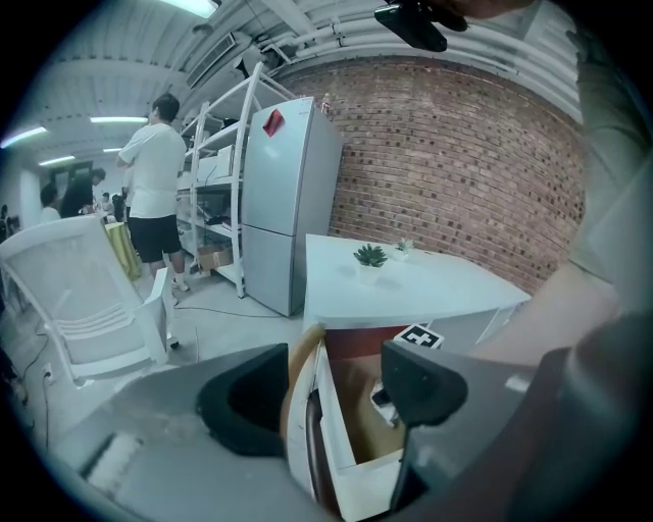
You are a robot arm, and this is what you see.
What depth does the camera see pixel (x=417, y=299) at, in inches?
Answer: 13.0 in.
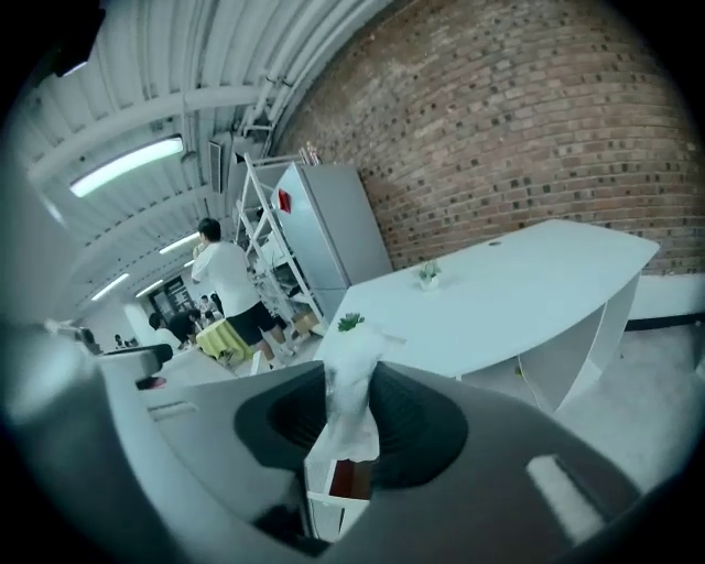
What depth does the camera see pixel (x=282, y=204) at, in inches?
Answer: 41.1 in.
